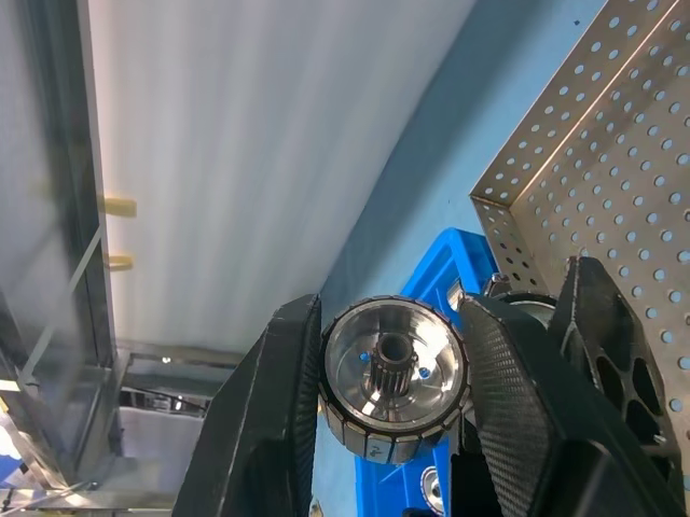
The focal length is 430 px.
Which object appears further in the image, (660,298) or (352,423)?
(660,298)

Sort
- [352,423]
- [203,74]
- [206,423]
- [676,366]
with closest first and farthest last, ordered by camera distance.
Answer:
[206,423], [352,423], [676,366], [203,74]

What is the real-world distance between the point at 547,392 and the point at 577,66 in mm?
317

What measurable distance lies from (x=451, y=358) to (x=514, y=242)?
0.927ft

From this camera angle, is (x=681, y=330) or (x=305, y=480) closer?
(x=305, y=480)

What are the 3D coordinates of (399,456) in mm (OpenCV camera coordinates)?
(13, 42, 88)

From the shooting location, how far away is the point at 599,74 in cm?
30.4

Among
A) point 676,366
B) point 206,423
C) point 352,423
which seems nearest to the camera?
point 206,423

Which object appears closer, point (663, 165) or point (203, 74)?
point (663, 165)

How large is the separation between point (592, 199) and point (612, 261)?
52 mm

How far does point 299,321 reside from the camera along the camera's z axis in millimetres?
82

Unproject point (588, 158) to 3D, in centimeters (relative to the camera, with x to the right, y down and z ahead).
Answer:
(18.5, -7.4, 31.4)

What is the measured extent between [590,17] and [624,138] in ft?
0.43

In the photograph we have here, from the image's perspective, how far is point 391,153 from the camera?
683 mm

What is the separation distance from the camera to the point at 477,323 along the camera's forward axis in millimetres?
89

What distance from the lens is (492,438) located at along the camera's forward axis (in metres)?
0.08

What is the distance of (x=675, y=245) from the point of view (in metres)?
0.24

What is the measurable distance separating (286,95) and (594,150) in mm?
414

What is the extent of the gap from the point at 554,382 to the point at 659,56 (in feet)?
1.03

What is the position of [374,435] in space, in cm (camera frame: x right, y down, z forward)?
(0.7, 3.5, 8.4)

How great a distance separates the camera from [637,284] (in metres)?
0.26

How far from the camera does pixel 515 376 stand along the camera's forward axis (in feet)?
0.23

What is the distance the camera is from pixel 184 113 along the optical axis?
0.62m
